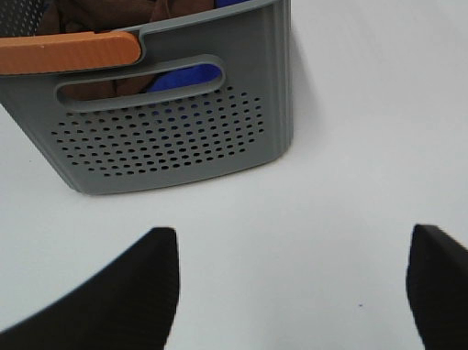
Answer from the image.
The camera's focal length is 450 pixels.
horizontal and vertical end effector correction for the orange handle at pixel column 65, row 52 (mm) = left by 141, then up by 21
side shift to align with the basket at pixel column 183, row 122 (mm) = left by 86
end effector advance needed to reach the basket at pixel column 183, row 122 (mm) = 254
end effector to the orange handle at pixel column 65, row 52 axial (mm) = 192
